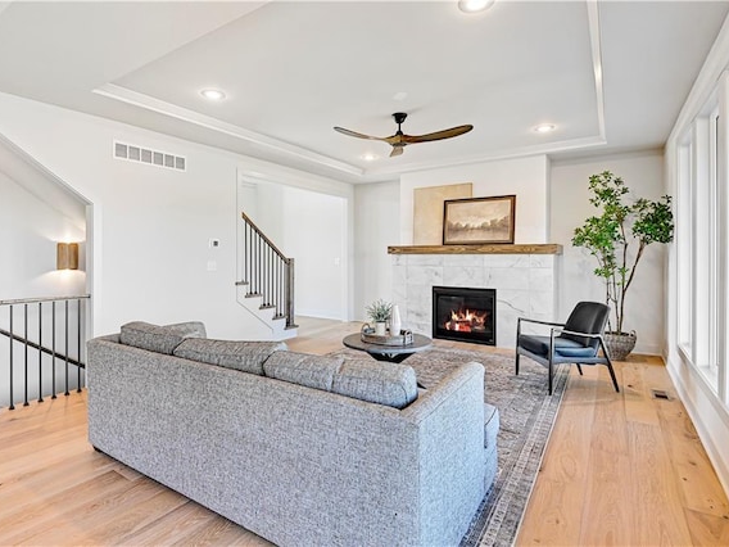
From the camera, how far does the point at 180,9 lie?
82.0 inches

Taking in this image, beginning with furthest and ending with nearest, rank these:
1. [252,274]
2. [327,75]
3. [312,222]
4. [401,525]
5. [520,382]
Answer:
[312,222]
[252,274]
[520,382]
[327,75]
[401,525]

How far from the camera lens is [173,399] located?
207 cm

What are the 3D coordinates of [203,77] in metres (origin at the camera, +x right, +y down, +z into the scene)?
(-1.25, -1.51, 3.18)

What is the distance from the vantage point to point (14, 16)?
2.20 meters

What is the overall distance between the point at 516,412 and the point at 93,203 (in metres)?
4.16

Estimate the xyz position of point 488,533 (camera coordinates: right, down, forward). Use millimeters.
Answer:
(553, 1162, 1853)

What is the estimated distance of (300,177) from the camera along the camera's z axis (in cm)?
611

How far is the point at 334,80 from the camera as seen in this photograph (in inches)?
128

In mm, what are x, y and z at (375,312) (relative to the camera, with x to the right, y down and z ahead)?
(100, 363, 3833)

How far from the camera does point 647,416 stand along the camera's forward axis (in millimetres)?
3219

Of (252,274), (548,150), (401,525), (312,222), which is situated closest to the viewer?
(401,525)

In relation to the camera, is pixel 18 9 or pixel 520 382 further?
pixel 520 382

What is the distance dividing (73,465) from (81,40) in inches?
99.5

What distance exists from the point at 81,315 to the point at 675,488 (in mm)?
5193

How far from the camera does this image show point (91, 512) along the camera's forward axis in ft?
6.57

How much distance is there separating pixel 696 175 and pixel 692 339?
1330mm

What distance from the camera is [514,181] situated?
18.2ft

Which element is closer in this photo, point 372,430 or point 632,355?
point 372,430

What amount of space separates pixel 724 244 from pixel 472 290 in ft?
11.3

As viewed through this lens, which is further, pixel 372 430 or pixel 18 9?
pixel 18 9

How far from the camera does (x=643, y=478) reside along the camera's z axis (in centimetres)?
233

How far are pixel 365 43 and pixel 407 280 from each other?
13.4 ft
